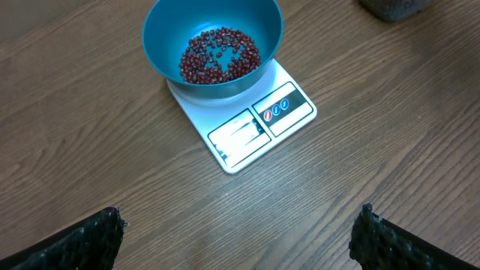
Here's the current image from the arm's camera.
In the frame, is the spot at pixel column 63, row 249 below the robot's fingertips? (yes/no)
yes

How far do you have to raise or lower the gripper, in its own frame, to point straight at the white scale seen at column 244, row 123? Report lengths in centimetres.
5.8 down

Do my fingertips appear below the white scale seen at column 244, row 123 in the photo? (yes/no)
yes

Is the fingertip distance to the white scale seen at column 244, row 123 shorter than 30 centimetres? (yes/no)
yes

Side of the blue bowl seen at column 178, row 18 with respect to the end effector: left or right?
left

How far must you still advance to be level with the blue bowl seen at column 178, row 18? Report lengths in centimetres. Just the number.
30.1

